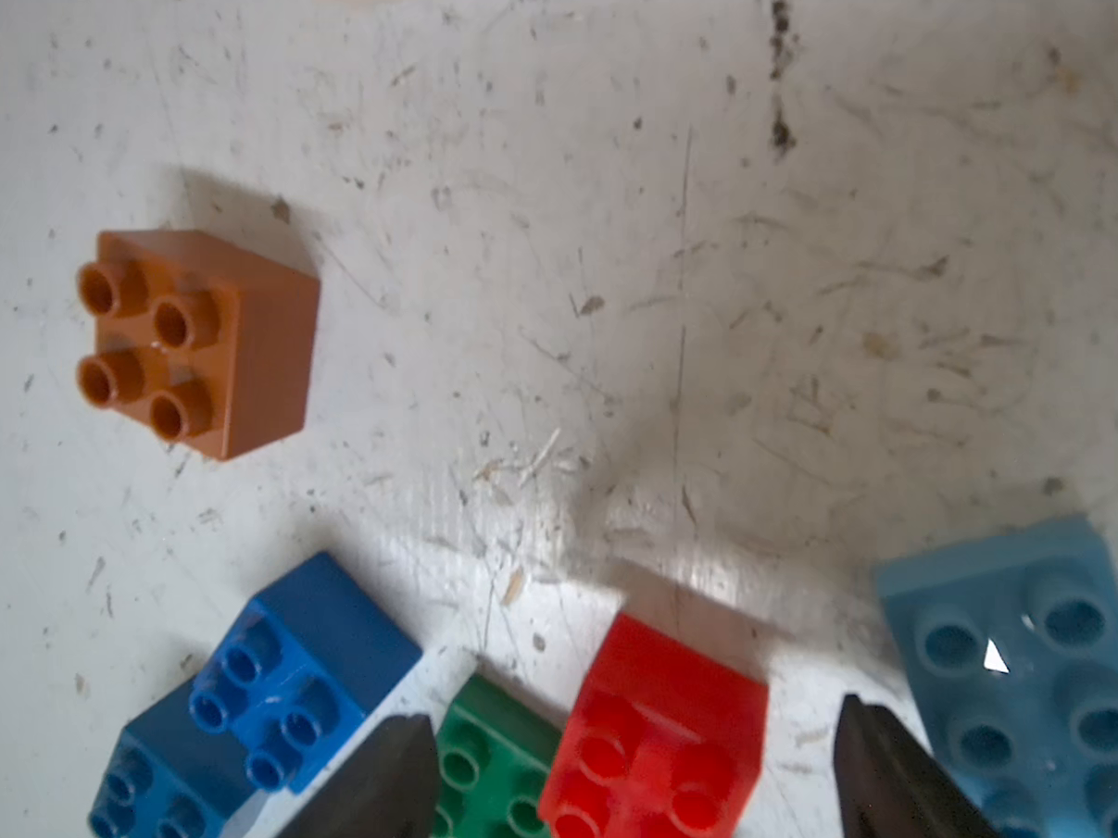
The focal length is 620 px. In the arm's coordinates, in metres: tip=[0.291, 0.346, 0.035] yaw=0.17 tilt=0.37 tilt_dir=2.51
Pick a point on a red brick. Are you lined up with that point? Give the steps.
Red brick: pixel (659, 782)
Where the gripper would land: (643, 705)
Gap right in the image ≈ 0.003 m
Gap up in the image ≈ -0.012 m
Image right, in the arm's axes = (cos(yaw), sin(yaw)) = (cos(0.17), sin(0.17)) = (0.986, 0.169)
Image up, in the arm's axes = (-sin(yaw), cos(yaw)) = (-0.169, 0.986)
Move = gap right × image right + gap up × image up = 0.003 × (0.986, 0.169) + (-0.012) × (-0.169, 0.986) = (0.005, -0.011) m
Target = tip + move = (0.291, 0.346) + (0.005, -0.011) = (0.296, 0.335) m
Length of the move = √(0.005² + (-0.011)²) = 0.012 m
Lined up (within 0.02 m)? 0.012 < 0.02, so yes
